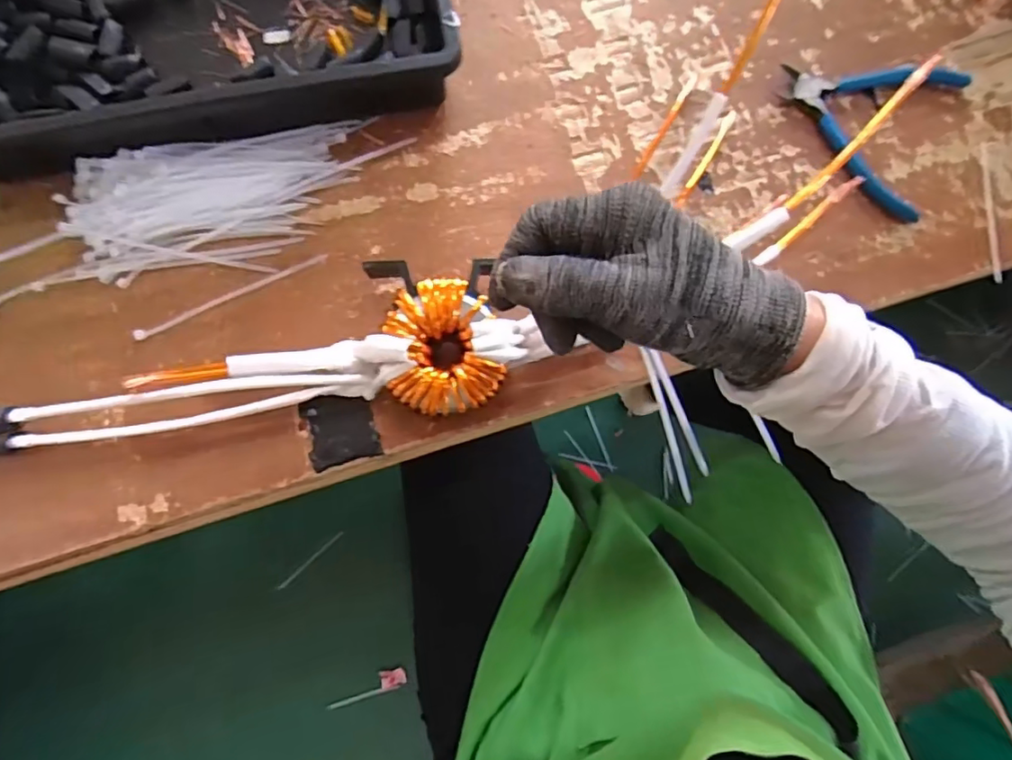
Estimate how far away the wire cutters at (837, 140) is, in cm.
43.4
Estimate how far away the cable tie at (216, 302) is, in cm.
41.6
